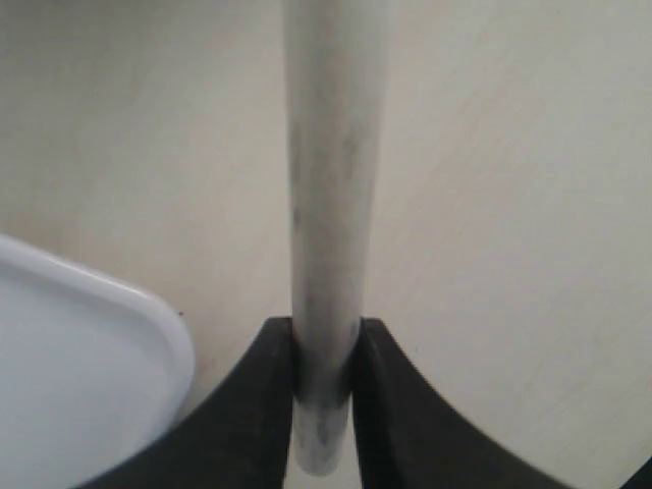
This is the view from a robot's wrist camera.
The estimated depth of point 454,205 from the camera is 16 centimetres.
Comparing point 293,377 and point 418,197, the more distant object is point 418,197.
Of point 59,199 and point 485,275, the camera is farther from point 485,275.
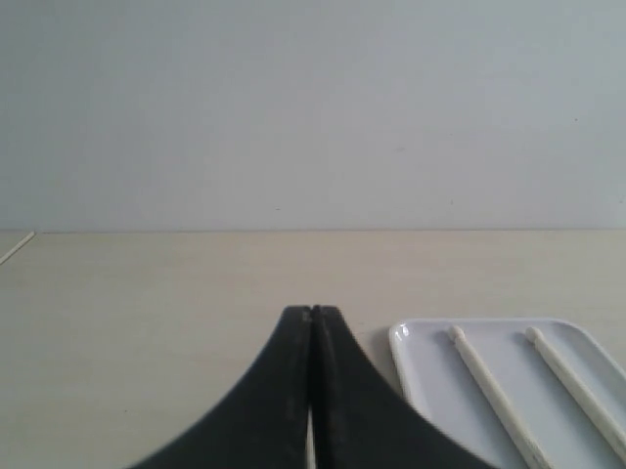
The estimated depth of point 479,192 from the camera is 68 centimetres.
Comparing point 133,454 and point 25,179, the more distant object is point 25,179.
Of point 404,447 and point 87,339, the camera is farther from point 87,339.
